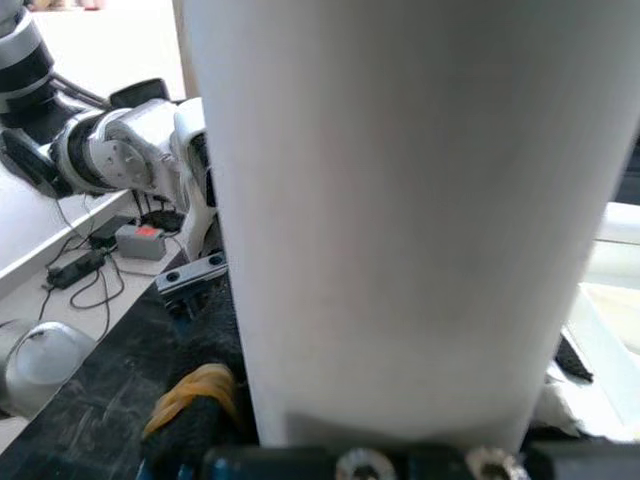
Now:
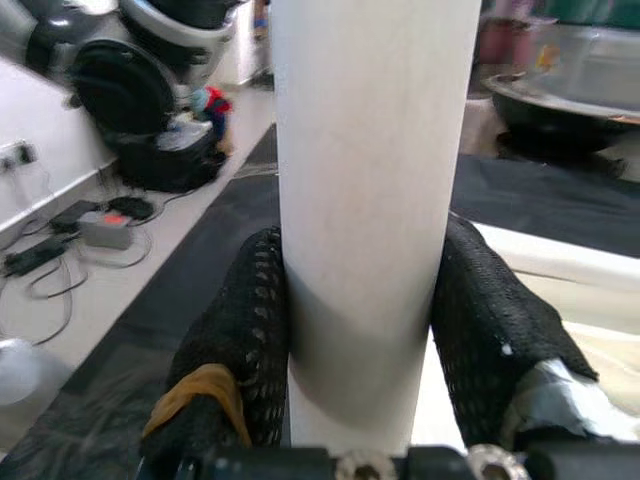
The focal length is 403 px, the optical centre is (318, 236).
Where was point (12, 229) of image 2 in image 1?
[54, 245]
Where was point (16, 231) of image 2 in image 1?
[58, 247]
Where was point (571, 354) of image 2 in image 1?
on the gripper
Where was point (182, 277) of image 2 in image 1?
hidden
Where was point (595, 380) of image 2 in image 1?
on the gripper
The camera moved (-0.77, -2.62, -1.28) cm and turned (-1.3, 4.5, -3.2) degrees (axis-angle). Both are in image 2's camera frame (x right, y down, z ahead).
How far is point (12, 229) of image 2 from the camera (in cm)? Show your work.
Same point in image 1: (54, 245)
Lens distortion: small
Without the rotation = (54, 245) rotated by (1.3, -4.5, 3.2) degrees = (6, 220)
Shift in y = 220 - 229 = -9 px, too small to triangulate
Estimated depth ≈ 126.5 cm
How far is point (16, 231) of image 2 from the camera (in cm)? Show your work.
Same point in image 1: (58, 247)
Lens distortion: small
Without the rotation = (58, 247) rotated by (1.3, -4.5, 3.2) degrees = (11, 222)
Shift in y = 222 - 231 = -9 px, too small to triangulate
Estimated depth ≈ 128.1 cm
